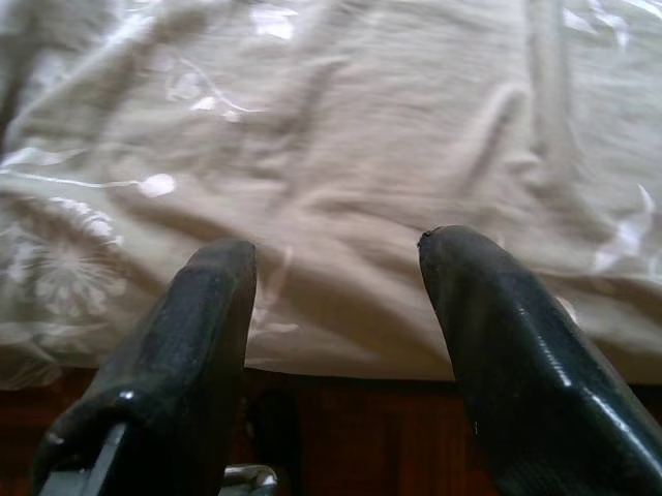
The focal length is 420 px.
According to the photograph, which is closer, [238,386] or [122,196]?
[238,386]

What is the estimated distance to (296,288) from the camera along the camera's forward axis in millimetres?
264

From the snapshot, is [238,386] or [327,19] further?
[327,19]

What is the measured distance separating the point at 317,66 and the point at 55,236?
0.673ft

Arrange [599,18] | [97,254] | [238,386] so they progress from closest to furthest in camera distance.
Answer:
[238,386] → [97,254] → [599,18]

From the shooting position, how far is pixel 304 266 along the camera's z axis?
0.261 metres

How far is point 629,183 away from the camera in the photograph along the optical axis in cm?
27.7

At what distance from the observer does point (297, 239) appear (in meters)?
0.263

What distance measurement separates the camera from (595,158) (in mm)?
280

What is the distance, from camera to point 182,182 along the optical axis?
26.7cm

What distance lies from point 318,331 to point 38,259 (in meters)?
0.183

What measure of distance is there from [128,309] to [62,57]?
0.178 meters

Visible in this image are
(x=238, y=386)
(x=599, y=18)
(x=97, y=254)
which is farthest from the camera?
(x=599, y=18)

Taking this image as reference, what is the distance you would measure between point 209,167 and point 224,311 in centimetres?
22.1

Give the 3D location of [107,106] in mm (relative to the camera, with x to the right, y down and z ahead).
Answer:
(-148, -91, 278)

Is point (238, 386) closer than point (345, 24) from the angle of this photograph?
Yes

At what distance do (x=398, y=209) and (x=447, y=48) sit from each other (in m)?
0.127

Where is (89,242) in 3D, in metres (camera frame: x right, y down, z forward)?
(-0.150, 0.000, 0.261)

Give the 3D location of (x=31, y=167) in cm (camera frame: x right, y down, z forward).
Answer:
(-19.1, -4.8, 26.7)

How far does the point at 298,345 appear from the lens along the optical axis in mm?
278

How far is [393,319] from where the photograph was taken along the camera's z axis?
0.880 ft

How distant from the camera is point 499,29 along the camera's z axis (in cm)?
30.0

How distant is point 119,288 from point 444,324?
23.3 cm
